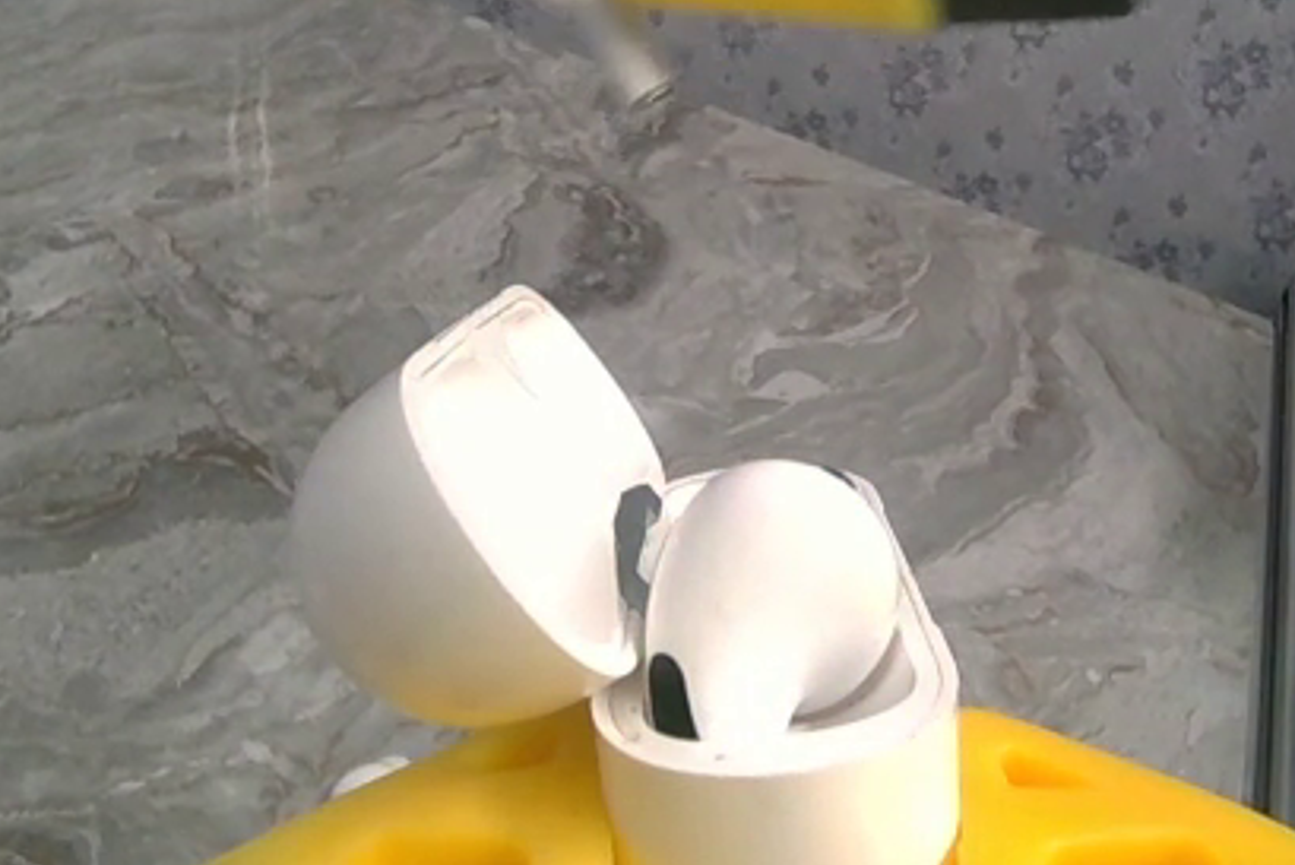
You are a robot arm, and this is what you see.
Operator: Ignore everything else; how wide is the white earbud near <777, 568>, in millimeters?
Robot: About 14 mm
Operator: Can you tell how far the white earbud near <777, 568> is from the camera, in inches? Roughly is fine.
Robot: About 3 in
